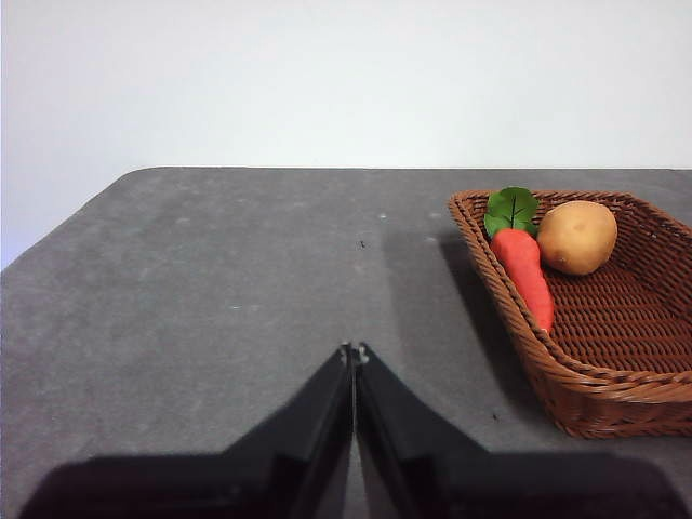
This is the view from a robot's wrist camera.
Which way does the carrot need to move, left or right, to be horizontally centred in the photo?
A) left B) right
A)
Quick check: is the potato more than 4.5 cm wide?
A) Yes B) No
A)
To move the potato located at (575,237) onto the spot where the carrot located at (522,273) is, which way and how far in camera left/right, up/down and forward/back?
A) right by 5.3 cm; up by 2.9 cm; back by 2.6 cm B) right by 5.3 cm; down by 2.9 cm; back by 2.6 cm C) left by 5.3 cm; down by 2.9 cm; back by 2.6 cm D) left by 5.3 cm; up by 2.9 cm; back by 2.6 cm
C)
